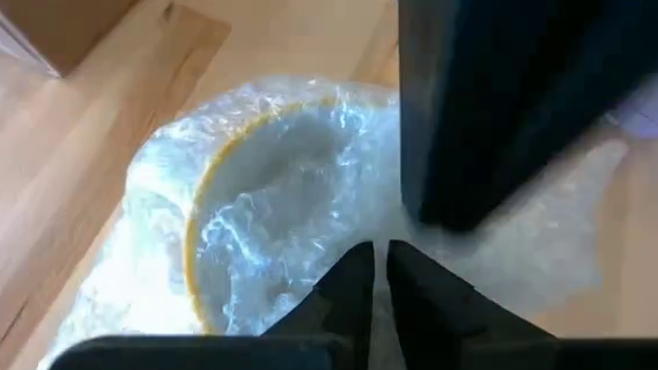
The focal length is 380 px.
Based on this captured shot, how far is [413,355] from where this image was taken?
80 millimetres

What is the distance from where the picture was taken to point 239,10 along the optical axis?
9.75 inches

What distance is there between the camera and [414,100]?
0.232 feet

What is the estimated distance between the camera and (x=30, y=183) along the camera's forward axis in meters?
0.20

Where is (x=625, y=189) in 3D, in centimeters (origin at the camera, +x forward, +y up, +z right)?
(22.3, -0.2, 18.5)

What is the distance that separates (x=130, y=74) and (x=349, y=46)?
0.440ft

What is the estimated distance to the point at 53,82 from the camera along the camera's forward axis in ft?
0.72

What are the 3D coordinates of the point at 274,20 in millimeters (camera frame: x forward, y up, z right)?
(247, 107, -35)

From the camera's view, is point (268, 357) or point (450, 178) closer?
point (268, 357)

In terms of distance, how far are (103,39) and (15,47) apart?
0.139 ft

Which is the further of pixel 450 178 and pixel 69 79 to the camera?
pixel 69 79

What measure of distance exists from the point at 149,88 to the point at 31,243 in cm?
10.1

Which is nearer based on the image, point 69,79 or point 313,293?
point 313,293

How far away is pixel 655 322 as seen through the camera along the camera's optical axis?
0.20 metres

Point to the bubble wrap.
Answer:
[371,230]

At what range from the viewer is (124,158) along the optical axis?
20.8 centimetres

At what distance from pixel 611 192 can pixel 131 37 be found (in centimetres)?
31.0

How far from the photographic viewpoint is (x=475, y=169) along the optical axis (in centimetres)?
7.4
